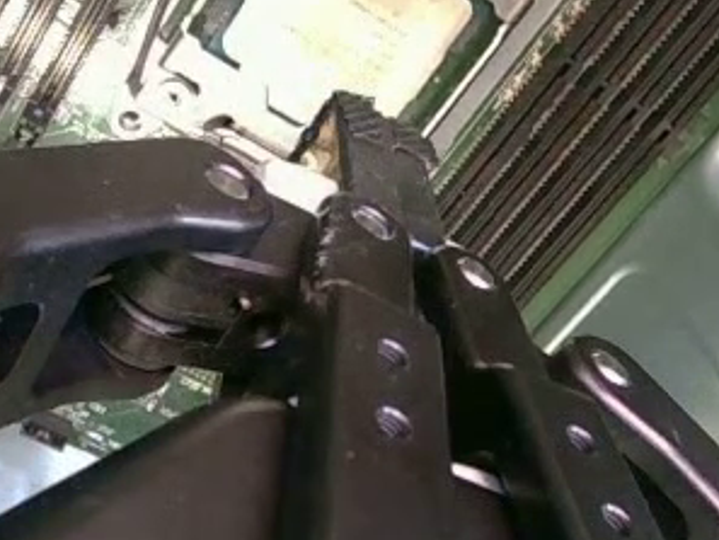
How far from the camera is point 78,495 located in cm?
6.9

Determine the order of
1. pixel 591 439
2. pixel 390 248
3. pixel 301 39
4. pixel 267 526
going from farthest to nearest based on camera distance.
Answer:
1. pixel 301 39
2. pixel 390 248
3. pixel 591 439
4. pixel 267 526

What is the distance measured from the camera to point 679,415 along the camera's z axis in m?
0.121

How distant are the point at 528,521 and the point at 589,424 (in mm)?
16

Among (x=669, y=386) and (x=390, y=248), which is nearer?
(x=390, y=248)

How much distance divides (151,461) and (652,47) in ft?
0.583

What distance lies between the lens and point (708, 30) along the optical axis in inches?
8.54

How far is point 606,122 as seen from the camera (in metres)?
0.227

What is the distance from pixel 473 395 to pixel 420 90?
120 millimetres

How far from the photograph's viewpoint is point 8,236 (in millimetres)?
83

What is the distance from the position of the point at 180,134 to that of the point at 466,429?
0.133m

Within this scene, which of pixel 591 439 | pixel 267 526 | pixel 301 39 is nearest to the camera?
pixel 267 526

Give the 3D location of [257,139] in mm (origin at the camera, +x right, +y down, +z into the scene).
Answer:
(-23, -30, 217)

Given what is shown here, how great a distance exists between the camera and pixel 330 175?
0.146 meters

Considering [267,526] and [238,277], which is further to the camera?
[238,277]

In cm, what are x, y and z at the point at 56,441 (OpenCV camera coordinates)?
(-8.4, 4.7, 26.3)

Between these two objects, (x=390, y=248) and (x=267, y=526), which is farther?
(x=390, y=248)

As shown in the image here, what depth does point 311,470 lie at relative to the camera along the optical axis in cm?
7.5

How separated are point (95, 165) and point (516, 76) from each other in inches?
5.55

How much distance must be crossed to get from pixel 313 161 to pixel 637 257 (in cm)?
11.3

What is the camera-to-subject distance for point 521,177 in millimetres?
233

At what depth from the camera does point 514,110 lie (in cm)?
22.3

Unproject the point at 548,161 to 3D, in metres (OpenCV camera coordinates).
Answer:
(0.045, -0.026, 0.231)
